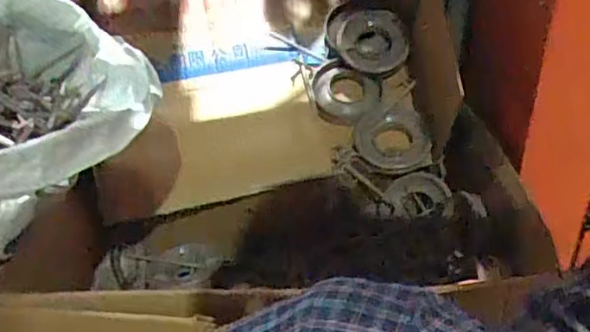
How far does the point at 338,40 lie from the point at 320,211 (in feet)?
0.991

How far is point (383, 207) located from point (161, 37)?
19.81 inches

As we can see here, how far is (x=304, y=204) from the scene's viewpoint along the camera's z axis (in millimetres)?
1032

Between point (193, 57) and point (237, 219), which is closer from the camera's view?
point (237, 219)

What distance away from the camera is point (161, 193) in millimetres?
1074

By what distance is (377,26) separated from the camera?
44.06 inches

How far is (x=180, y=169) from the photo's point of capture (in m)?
1.076

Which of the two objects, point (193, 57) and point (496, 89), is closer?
point (496, 89)

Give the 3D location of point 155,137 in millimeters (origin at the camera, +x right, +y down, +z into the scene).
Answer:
(-228, -46, 1052)

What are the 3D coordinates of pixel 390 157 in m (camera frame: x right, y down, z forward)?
(0.163, -0.014, 1.034)

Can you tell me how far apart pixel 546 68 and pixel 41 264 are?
31.78 inches

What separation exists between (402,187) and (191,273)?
1.282ft

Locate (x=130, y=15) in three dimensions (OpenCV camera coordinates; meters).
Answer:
(-0.328, -0.302, 1.293)

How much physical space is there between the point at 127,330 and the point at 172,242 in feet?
1.469

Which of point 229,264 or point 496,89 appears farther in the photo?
point 229,264

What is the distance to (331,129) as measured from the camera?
3.512 feet

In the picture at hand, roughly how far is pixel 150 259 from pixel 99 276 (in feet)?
0.273

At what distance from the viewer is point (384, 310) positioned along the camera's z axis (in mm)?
460

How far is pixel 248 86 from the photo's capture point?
43.89 inches

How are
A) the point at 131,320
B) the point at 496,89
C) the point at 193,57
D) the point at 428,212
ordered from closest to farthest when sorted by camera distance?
1. the point at 131,320
2. the point at 496,89
3. the point at 428,212
4. the point at 193,57

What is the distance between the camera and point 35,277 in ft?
3.333

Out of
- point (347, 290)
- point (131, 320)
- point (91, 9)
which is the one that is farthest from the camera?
point (91, 9)

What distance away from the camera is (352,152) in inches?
39.58
